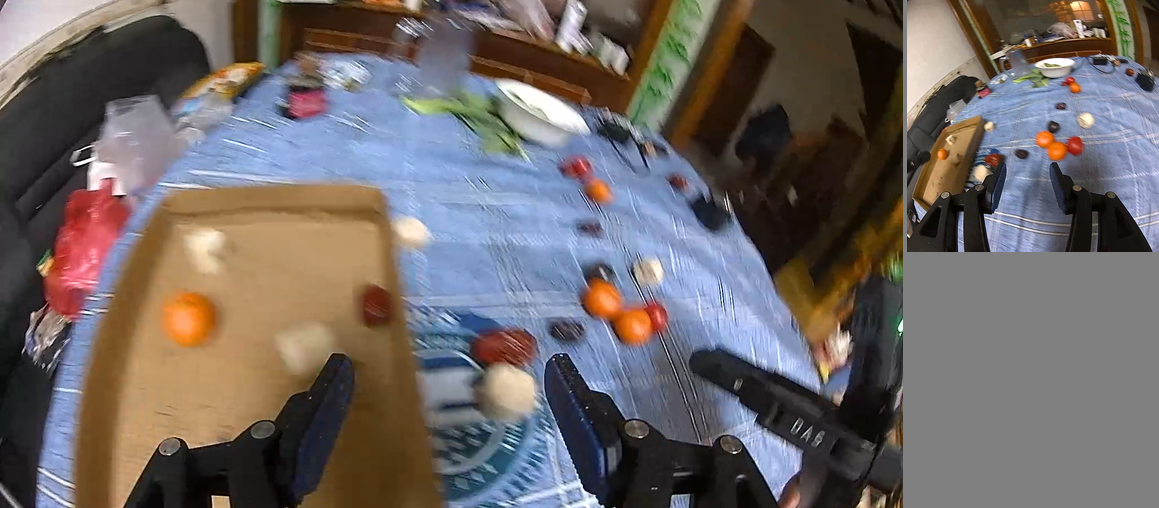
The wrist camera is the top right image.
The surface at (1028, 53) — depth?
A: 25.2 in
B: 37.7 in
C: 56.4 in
B
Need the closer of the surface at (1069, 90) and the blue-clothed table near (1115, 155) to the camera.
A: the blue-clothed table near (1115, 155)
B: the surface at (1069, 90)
A
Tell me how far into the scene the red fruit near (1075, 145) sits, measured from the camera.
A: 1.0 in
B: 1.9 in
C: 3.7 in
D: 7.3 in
D
